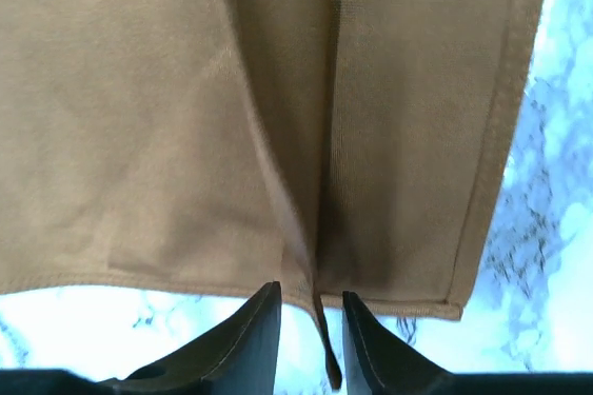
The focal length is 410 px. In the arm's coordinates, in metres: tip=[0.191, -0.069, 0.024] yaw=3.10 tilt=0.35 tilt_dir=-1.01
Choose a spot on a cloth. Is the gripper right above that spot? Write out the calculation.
Cloth: at (202, 142)
Where the gripper would land: (315, 282)
Offset right in the image: about -0.037 m
Offset up in the image: about 0.052 m
Image right, in the arm's axes = (cos(yaw), sin(yaw)) = (cos(3.10), sin(3.10)) = (-0.999, 0.042)
Image up, in the arm's axes = (-sin(yaw), cos(yaw)) = (-0.042, -0.999)
Move = offset right * image right + offset up * image up = -0.037 * (-0.999, 0.042) + 0.052 * (-0.042, -0.999) = (0.035, -0.054) m
Goal = tip + move = (0.191, -0.069) + (0.035, -0.054) = (0.226, -0.123) m
Distance to move = sqrt(0.035^2 + (-0.054)^2) = 0.064 m
Lined up (within 0.02 m)? 0.064 >= 0.02, so no
